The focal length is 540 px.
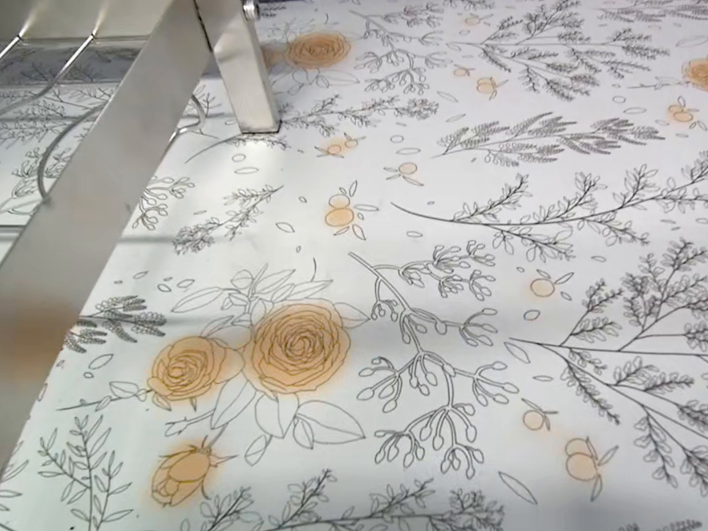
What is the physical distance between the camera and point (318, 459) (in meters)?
0.172

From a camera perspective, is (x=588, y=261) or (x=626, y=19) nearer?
(x=588, y=261)

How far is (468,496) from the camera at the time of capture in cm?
15.6

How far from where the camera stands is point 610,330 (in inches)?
7.37

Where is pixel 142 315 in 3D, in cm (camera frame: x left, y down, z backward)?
(8.3, 2.0, -22.3)

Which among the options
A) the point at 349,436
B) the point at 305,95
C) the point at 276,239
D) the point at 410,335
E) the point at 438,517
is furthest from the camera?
the point at 305,95

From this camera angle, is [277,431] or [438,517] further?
[277,431]

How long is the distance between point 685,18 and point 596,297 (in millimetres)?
221

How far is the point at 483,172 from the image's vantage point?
25.3cm

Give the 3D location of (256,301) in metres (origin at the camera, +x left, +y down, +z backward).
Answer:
(0.038, 0.015, -0.220)

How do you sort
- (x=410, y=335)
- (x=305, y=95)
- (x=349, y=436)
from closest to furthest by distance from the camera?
1. (x=349, y=436)
2. (x=410, y=335)
3. (x=305, y=95)

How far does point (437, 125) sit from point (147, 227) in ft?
0.485

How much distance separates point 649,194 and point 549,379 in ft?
0.343

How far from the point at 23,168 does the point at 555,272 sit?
27.0 cm

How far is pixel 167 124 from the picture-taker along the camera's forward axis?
8.85 inches

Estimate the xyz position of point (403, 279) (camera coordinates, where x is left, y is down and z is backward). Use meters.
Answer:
(-0.021, 0.006, -0.217)

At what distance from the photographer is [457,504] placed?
0.156 m

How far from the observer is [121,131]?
19.7cm

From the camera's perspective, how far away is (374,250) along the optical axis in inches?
9.06

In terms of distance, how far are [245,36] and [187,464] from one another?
0.578ft

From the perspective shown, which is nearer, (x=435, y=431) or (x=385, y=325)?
(x=435, y=431)

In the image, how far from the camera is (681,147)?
0.247 meters

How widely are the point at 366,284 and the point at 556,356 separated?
7.9 centimetres
